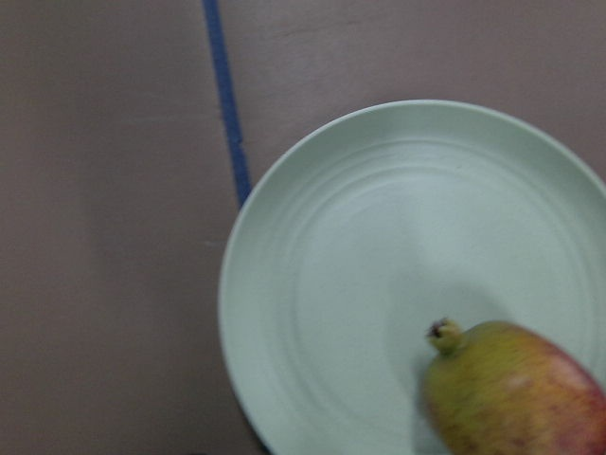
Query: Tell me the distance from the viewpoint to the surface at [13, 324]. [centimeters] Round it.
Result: 27cm
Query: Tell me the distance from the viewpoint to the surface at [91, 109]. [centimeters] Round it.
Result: 29cm
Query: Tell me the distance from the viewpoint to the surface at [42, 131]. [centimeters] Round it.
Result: 29cm
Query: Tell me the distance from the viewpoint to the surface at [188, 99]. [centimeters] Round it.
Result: 28cm
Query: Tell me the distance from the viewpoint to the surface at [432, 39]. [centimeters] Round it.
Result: 28cm
